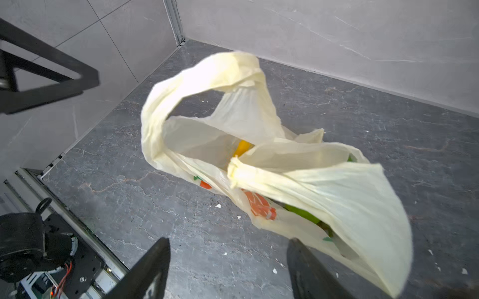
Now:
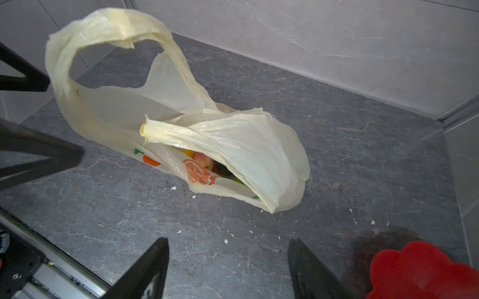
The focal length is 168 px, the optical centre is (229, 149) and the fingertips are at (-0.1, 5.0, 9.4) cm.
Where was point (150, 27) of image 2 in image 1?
[253, 67]
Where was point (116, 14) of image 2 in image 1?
[227, 58]
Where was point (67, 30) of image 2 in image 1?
[174, 79]
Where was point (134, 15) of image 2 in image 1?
[240, 56]
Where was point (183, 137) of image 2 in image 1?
[282, 188]
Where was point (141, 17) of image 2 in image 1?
[245, 57]
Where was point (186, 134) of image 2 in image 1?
[286, 185]
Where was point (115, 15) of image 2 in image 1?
[226, 60]
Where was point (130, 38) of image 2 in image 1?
[236, 83]
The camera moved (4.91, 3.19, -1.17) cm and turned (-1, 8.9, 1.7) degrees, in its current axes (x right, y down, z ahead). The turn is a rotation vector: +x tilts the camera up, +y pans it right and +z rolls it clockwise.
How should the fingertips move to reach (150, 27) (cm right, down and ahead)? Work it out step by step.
In image 1: (253, 67)
Lens distortion: small
Corrected for the turn = (253, 67) rotated by (1, -8.9, -1.7) degrees = (224, 64)
Shift in x = 224 - 150 = 74 px
Pixels from centre = 224 - 229 = -5 px
Depth = (focal length * move right - pixels from centre * move ahead) / shift = (168 * 4.91 - (-5) * (-1.17)) / 74 = (824.88 - 5.85) / 74 = 819.03 / 74 = 11.1 cm
Right of the camera: about -5.2 cm
Down from the camera: about -7.6 cm
From the fingertips = (right, down, depth) - fingertips = (-5.2, -7.6, 11.1) - (-0.1, 5.0, 9.4) = (-5.1, -12.6, 1.7) cm
Between the fingers? no
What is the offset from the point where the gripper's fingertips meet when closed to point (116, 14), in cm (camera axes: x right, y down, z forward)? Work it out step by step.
In image 1: (227, 58)
Lens distortion: small
Corrected for the turn = (227, 58) rotated by (1, -8.9, -1.7) degrees = (198, 53)
Shift in x = 198 - 116 = 82 px
Pixels from centre = 198 - 229 = -31 px
Depth = (focal length * move right - pixels from centre * move ahead) / shift = (168 * 4.91 - (-31) * (-1.17)) / 82 = (824.88 - 36.27) / 82 = 788.61 / 82 = 9.6 cm
Right of the camera: about -6.4 cm
Down from the camera: about -7.3 cm
From the fingertips = (right, down, depth) - fingertips = (-6.4, -7.3, 9.6) - (-0.1, 5.0, 9.4) = (-6.3, -12.3, 0.2) cm
Between the fingers? no
